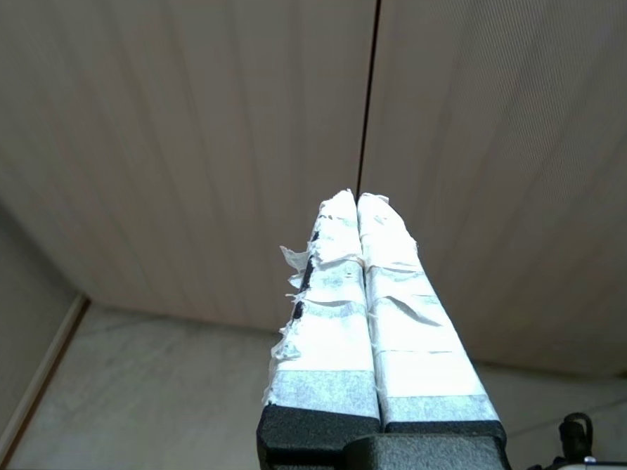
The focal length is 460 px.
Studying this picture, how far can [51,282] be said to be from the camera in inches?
30.44

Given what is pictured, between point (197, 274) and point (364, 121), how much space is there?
37.2cm

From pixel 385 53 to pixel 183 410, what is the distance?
64.9cm

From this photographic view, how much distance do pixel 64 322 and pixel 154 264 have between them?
0.293m

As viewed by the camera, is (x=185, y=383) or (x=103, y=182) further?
(x=185, y=383)

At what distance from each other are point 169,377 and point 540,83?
70.6 cm

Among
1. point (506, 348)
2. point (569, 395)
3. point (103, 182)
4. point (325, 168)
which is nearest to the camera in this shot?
point (325, 168)

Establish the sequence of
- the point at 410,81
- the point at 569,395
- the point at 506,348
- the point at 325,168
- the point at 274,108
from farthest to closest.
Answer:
the point at 569,395 > the point at 506,348 > the point at 325,168 > the point at 274,108 > the point at 410,81

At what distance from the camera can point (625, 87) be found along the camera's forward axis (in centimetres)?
31.8

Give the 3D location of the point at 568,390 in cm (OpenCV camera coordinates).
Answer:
(42.4, 25.8, 76.1)

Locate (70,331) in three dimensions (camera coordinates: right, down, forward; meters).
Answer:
(-0.435, 0.174, 0.831)

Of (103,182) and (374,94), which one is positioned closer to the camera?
(374,94)

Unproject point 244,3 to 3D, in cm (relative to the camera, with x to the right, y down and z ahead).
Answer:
(-4.6, -15.7, 31.4)

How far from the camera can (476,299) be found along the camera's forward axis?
585mm

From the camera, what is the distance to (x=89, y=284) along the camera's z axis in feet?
2.453

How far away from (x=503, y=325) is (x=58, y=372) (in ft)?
2.383

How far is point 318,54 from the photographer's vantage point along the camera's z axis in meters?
0.336

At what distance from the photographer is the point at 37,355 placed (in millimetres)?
755

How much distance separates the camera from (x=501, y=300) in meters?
0.578

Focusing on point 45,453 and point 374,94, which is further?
point 45,453

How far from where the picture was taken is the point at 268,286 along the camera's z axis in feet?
2.126

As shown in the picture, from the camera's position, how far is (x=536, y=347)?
667mm

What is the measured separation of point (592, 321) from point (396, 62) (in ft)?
1.489
